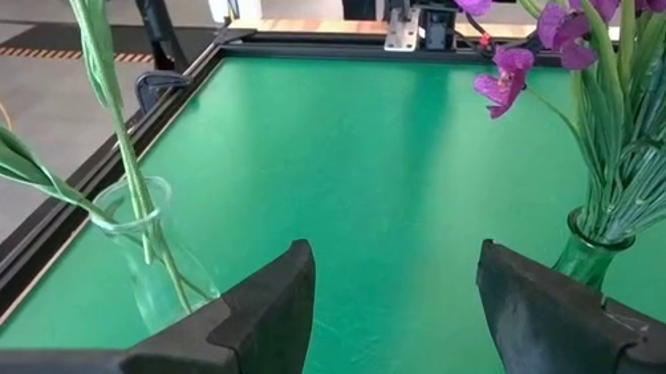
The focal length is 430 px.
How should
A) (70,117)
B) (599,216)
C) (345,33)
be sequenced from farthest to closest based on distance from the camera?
1. (70,117)
2. (345,33)
3. (599,216)

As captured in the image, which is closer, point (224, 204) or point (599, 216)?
point (599, 216)

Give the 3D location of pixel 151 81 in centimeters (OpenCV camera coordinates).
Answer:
(-26.1, -15.3, 63.7)

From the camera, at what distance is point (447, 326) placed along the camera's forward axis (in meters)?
0.339

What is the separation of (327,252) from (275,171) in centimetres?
14.2

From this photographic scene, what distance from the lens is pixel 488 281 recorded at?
97mm

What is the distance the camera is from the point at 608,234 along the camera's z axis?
0.228m

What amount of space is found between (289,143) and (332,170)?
0.080m

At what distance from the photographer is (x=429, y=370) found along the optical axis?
31.4cm

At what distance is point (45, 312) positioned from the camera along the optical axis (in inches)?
14.97

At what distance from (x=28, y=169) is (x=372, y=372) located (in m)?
0.250

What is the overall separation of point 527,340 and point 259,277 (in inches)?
2.07

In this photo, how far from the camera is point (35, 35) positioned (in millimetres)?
3113

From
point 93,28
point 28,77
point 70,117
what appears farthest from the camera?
point 28,77

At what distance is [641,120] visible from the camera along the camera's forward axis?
0.182m

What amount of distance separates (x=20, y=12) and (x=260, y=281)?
437.9cm

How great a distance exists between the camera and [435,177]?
1.565 feet

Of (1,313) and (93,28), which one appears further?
(1,313)

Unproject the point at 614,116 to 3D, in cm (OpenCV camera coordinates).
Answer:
(12.6, -3.2, 18.3)

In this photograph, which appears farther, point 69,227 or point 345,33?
point 345,33

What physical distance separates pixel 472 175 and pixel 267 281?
429 millimetres

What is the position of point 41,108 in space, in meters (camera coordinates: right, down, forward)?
(-1.532, -0.417, 2.347)

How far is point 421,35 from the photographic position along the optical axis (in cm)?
72.0
